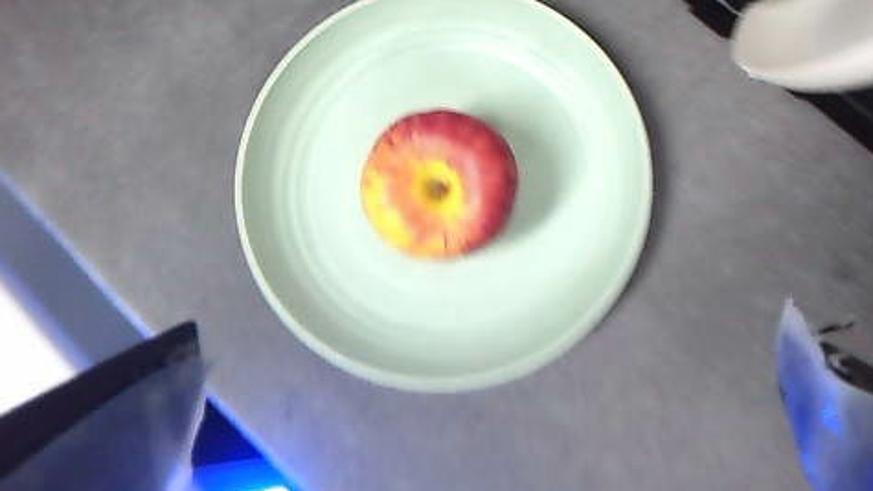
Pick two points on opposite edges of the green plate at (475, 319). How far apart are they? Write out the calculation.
Actual size ≈ 19.7 cm
Edge pixels: (236, 186), (651, 186)
Apparent size = 651 - 236 = 415 px
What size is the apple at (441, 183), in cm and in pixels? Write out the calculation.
Actual size ≈ 6.6 cm
Edge pixels: (361, 183), (515, 183)
Apparent size = 515 - 361 = 154 px
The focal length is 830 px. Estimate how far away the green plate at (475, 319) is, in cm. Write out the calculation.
Depth = focal length * actual size / apparent size = 830 * 19.7 / 415 = 39.4 cm
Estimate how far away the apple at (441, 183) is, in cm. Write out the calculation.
Depth = focal length * actual size / apparent size = 830 * 6.6 / 154 = 35.6 cm
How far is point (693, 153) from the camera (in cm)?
41.4
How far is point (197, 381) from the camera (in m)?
0.12
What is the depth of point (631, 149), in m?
0.40
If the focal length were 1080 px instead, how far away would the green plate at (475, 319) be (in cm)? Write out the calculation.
Depth = focal length * actual size / apparent size = 1080 * 19.7 / 415 = 51.3 cm
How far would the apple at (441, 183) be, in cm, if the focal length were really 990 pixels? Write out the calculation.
Depth = focal length * actual size / apparent size = 990 * 6.6 / 154 = 42.4 cm
